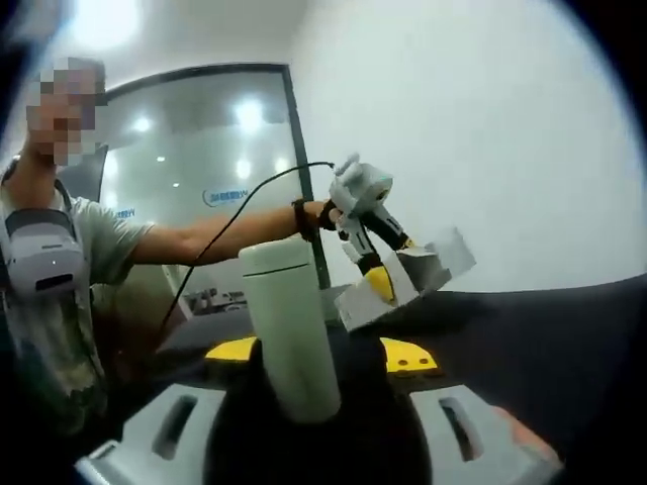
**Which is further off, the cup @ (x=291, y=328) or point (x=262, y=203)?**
Point (x=262, y=203)

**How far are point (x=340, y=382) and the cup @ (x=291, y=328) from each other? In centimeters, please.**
~12.4cm

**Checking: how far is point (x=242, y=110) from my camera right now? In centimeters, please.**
~108.5cm

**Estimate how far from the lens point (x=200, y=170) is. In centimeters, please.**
~96.8cm

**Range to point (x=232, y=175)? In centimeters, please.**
~103.3cm

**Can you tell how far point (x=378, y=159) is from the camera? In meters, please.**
~0.636m

